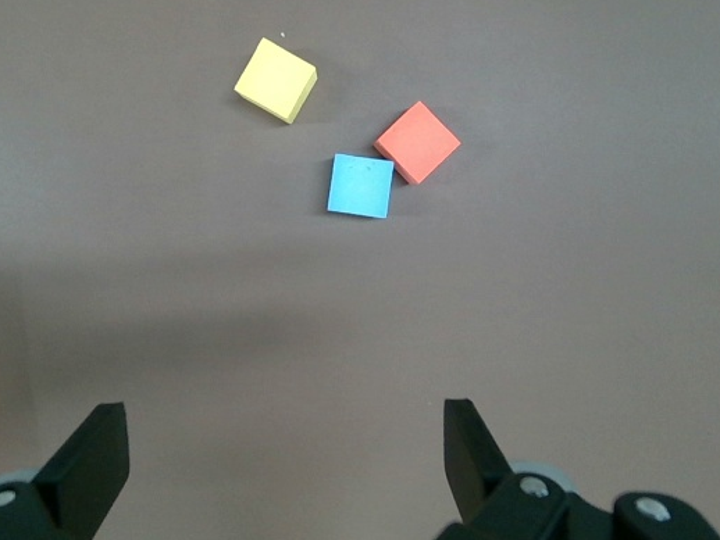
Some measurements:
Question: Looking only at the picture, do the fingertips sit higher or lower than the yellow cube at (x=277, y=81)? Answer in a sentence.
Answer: In the picture, the fingertips appear lower than the yellow cube at (x=277, y=81).

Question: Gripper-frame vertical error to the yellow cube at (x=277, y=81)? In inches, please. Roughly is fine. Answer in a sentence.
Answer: The gripper's vertical error to the yellow cube at (x=277, y=81), expressed in its own frame, is 6 in up.

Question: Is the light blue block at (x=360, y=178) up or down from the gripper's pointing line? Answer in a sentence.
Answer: In gripper coordinates, the vertical direction toward the light blue block at (x=360, y=178) is up.

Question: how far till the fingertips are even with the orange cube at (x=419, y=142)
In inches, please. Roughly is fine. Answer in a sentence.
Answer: Along where the gripper points, the separation between its tips and the orange cube at (x=419, y=142) is 15 in.

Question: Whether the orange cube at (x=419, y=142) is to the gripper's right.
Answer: yes

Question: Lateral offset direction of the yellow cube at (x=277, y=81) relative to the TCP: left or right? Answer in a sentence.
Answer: The yellow cube at (x=277, y=81) is positioned to the gripper's left.

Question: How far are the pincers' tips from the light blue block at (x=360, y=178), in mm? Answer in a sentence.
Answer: The light blue block at (x=360, y=178) lies roughly 399 mm from the fingertips.

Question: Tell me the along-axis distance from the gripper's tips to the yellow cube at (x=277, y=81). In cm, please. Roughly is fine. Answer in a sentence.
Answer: In the gripper's forward direction, the gap from the tips to the yellow cube at (x=277, y=81) measures 40 cm.

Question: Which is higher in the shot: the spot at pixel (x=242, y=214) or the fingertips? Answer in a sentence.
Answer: In the shot, the spot at pixel (x=242, y=214) appears higher than the fingertips.

